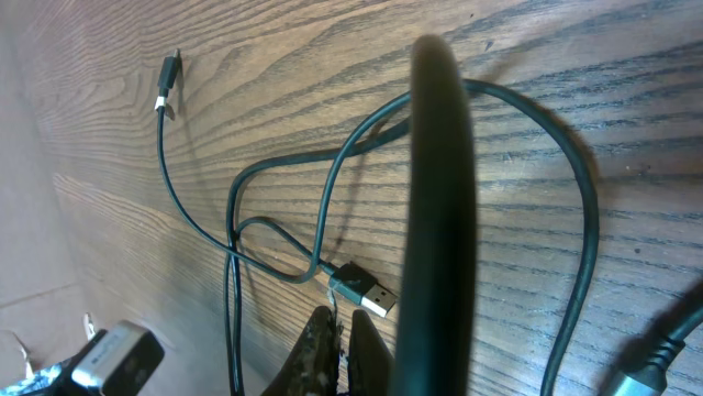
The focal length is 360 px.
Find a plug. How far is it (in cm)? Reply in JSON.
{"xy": [353, 282], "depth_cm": 16.7}
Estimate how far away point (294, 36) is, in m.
0.166
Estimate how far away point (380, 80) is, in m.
0.141
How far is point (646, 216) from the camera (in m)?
0.097
